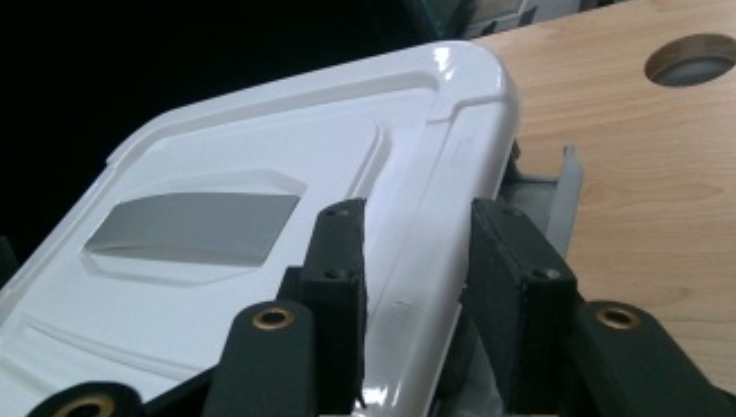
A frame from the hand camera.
<question>Estimate how far from the lens point (286, 32) is.
1) 2.09 m 2) 1.48 m</question>
<answer>2) 1.48 m</answer>
<question>What depth would a depth sensor at the camera report for point (580, 130)?
1) 0.81 m 2) 1.32 m 3) 0.30 m 4) 0.49 m</question>
<answer>3) 0.30 m</answer>
<question>So how far away from us is point (395, 175) in this picture?
1) 0.14 m 2) 0.21 m 3) 0.10 m 4) 0.07 m</question>
<answer>1) 0.14 m</answer>
